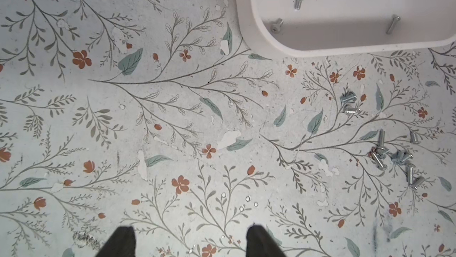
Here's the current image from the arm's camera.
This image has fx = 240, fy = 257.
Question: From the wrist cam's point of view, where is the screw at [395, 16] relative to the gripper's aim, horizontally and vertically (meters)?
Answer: Right 0.253 metres; up 0.045 metres.

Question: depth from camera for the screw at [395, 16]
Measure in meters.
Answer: 0.300 metres.

